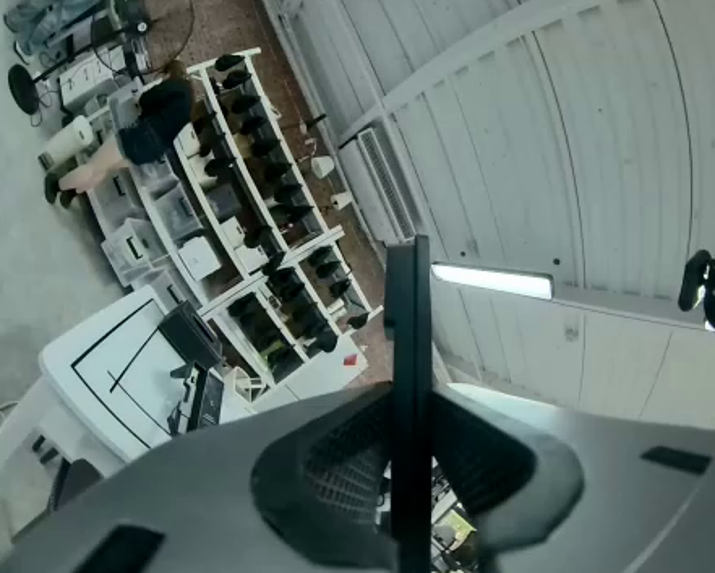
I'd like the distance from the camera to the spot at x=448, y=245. Roughly 2.71 m
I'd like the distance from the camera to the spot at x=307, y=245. Roughly 2.45 m
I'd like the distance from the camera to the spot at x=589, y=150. Roughly 0.95 m
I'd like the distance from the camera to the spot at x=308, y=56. Roughly 2.70 m
